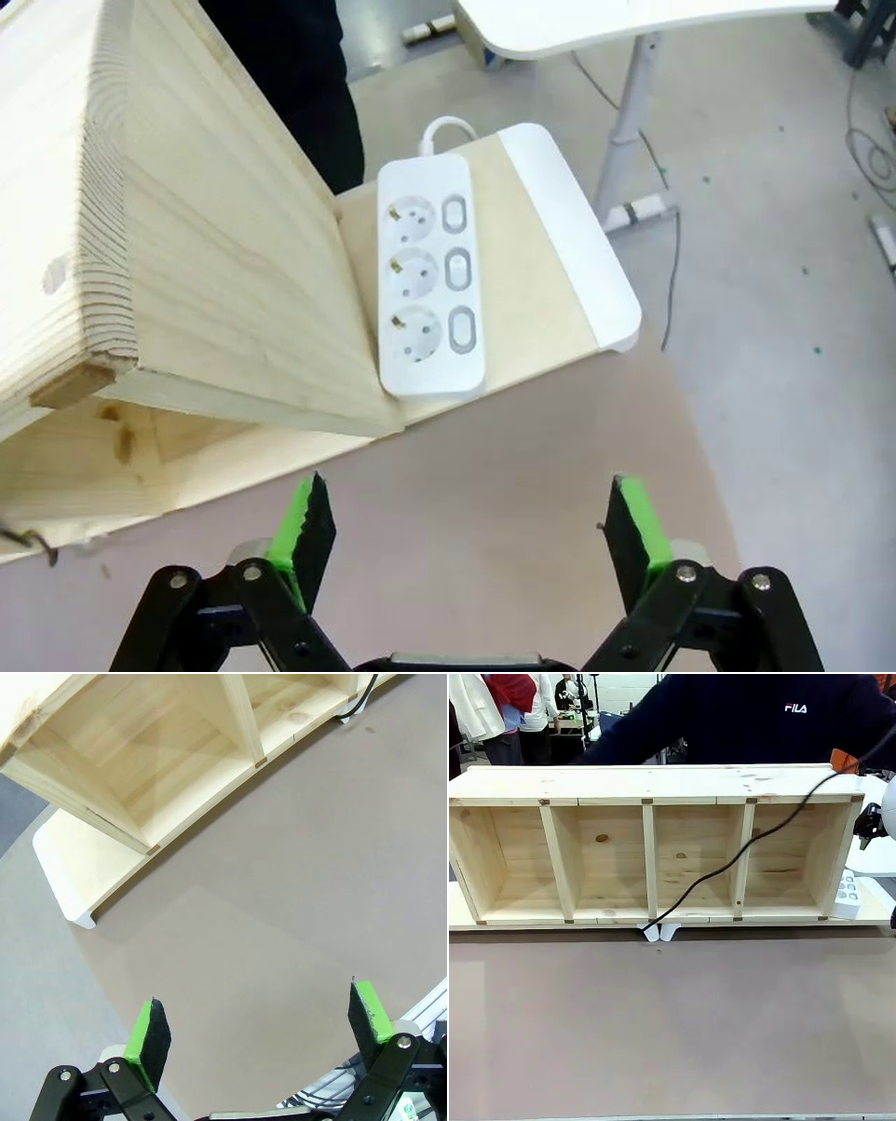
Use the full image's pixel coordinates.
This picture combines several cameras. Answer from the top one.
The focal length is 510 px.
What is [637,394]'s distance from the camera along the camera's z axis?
1.289ft

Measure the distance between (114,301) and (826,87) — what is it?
7.531 ft

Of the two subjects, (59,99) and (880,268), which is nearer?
(59,99)

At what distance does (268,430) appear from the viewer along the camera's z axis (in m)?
0.352

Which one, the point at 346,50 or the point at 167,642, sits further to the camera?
the point at 346,50

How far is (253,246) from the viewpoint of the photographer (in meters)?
0.187

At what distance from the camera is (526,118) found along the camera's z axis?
154.7 cm

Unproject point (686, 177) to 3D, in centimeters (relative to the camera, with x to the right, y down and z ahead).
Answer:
(74.1, -53.3, 140.5)

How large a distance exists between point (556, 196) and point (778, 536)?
130.7 cm

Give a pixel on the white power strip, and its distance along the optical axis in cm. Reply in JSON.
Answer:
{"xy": [432, 273], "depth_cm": 34.4}

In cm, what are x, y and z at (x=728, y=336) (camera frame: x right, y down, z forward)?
(79.0, -3.6, 128.7)

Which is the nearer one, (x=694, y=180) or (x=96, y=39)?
(x=96, y=39)

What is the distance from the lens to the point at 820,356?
4.041 ft

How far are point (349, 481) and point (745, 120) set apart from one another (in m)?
1.744

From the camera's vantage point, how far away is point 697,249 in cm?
135.2

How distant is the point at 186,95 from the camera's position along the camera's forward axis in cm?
15.8

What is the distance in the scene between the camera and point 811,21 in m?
1.483

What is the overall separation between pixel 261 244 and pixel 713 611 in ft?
0.649
